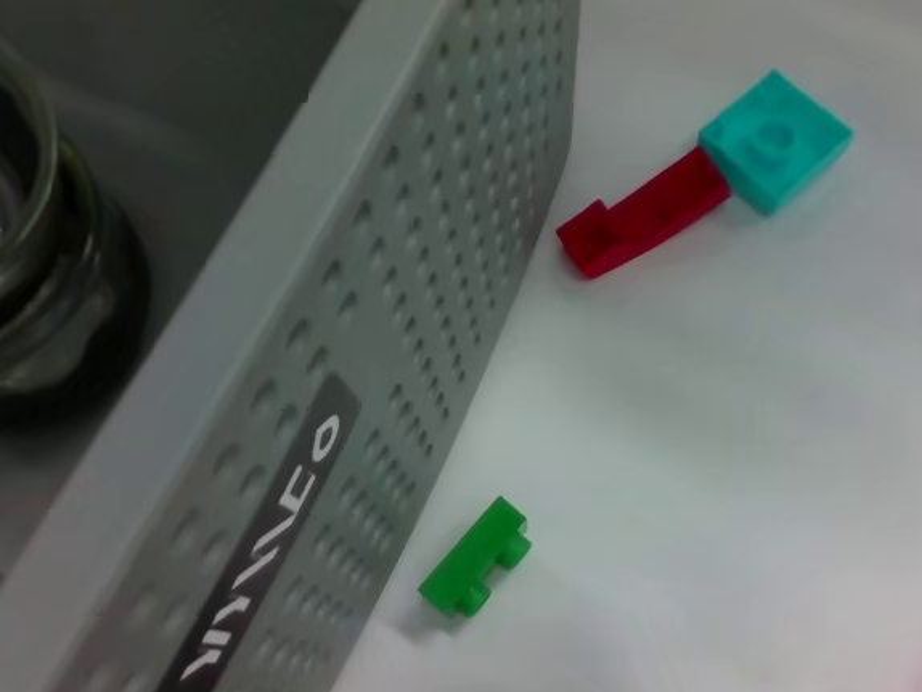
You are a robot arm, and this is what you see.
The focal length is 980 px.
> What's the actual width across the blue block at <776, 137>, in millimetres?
Roughly 34 millimetres
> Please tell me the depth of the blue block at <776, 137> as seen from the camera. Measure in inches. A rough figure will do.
Roughly 11 inches
